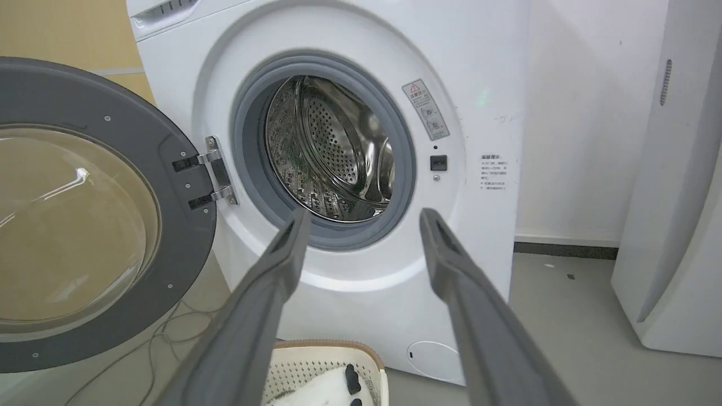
Question: Distance of the spot at [610, 29] from the lens? Answer in a sentence.
Answer: The depth is 59.8 centimeters.

Question: Camera-to-spot at [128, 195] range? Answer in a sentence.
Answer: Its depth is about 39.1 centimeters.

Question: Estimate the true distance between the spot at [610, 29] and the plain white wall located at [564, 113]. Tell me briefly.
Answer: About 19.7 centimeters, straight-line.

Question: How far is the spot at [656, 109] to the spot at [572, 169]? Answer in a sentence.
Answer: I'd say 26.1 centimeters.

